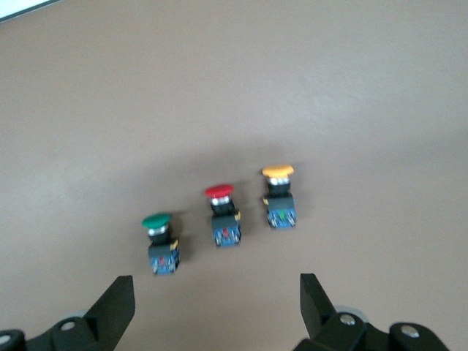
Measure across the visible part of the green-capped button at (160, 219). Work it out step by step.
True span ≈ 3.7 cm
Opposite edges: (143, 225), (170, 216)
Apparent span = √((170 − 143)² + (225 − 216)²) = 28 px
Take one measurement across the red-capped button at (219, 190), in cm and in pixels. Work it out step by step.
True span ≈ 3.8 cm
Opposite edges: (205, 194), (233, 188)
Apparent span = √((233 − 205)² + (194 − 188)²) = 29 px
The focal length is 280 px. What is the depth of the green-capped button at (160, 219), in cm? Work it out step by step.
Depth = focal length × true span / apparent span = 280 × 3.7 / 28 = 37.0 cm
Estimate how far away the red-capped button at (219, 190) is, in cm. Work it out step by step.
Depth = focal length × true span / apparent span = 280 × 3.8 / 29 = 36.7 cm
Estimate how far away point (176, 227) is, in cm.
40.2
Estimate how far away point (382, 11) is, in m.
0.34
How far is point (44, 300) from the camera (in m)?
0.44
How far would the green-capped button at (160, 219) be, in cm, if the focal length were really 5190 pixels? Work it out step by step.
Depth = focal length × true span / apparent span = 5190 × 3.7 / 28 = 685.8 cm
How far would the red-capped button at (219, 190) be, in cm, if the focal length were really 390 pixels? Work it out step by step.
Depth = focal length × true span / apparent span = 390 × 3.8 / 29 = 51.1 cm
